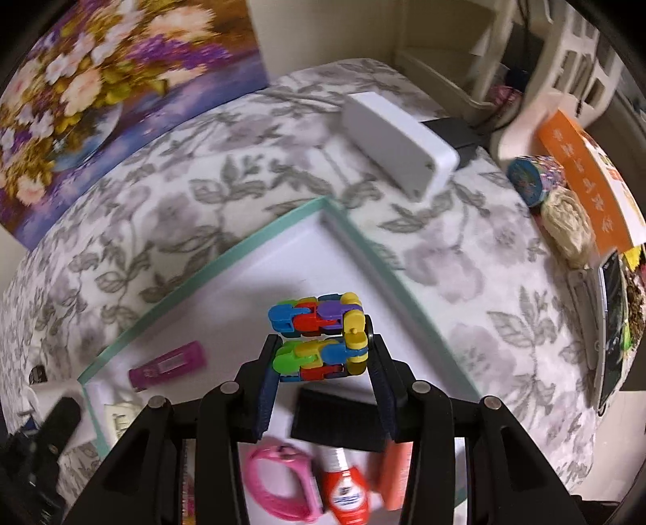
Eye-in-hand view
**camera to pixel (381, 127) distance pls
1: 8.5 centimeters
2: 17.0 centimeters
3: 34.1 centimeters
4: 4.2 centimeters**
2

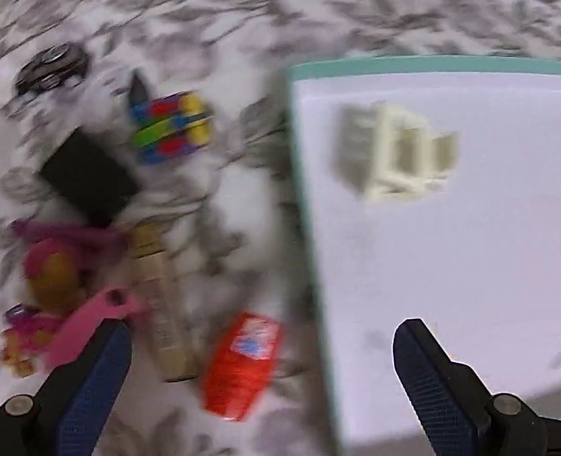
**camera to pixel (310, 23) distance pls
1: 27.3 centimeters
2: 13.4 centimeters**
1

